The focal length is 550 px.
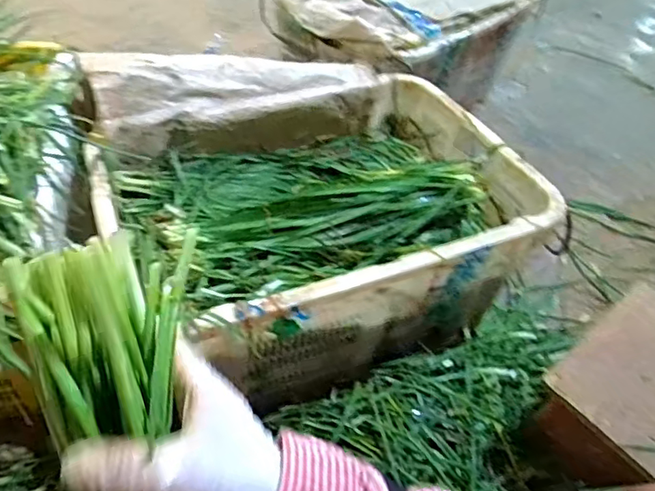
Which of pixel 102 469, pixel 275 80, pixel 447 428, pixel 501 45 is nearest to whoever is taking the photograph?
pixel 102 469

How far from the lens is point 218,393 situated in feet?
0.960

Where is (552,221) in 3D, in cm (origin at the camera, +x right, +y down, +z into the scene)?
(33.2, -3.9, 83.4)

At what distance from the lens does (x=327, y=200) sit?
0.892 m

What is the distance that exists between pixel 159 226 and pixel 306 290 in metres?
0.289

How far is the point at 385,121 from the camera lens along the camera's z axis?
1168mm

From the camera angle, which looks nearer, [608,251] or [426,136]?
[426,136]

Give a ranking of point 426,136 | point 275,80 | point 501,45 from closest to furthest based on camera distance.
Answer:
point 275,80 → point 426,136 → point 501,45

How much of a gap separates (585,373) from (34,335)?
0.747 m

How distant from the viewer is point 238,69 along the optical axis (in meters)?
0.961

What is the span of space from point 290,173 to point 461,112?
1.124 feet

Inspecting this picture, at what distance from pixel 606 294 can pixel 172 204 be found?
3.345ft

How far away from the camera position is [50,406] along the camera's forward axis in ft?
0.836

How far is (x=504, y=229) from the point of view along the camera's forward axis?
0.831 metres

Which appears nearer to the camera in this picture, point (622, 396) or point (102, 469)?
point (102, 469)

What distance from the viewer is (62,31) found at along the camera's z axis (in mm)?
1738

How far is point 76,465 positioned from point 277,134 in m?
0.918

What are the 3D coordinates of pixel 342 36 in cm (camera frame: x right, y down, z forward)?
(3.2, -46.3, 117.7)

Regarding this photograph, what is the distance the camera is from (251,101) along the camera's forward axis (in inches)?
39.49

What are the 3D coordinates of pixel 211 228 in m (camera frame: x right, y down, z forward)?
(-0.186, -0.030, 0.859)

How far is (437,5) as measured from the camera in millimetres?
1274

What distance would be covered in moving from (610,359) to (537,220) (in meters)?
0.224

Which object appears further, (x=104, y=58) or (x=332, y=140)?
(x=332, y=140)
